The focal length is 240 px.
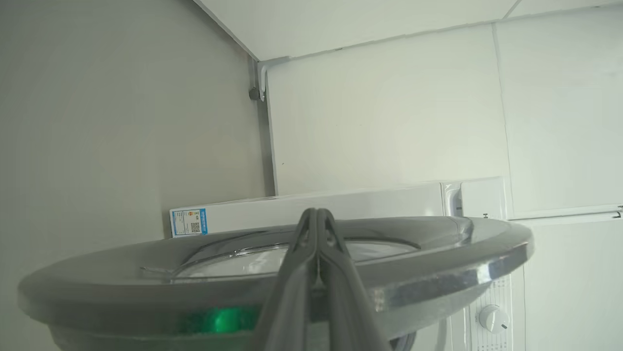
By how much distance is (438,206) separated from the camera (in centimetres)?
44.9

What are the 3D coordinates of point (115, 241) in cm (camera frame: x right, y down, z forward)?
(-40.5, 13.5, 47.7)

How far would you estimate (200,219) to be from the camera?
1.814ft

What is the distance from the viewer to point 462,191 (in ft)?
1.45

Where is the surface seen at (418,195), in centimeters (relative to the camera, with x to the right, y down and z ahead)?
(20.7, 3.9, 45.7)

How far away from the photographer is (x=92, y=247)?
0.43m

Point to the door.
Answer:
(438, 273)

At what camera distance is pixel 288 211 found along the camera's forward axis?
0.50 metres

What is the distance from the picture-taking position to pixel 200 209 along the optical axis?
55.1 cm

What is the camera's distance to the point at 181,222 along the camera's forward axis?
56.5 centimetres

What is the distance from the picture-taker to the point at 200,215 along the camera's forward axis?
0.55 m
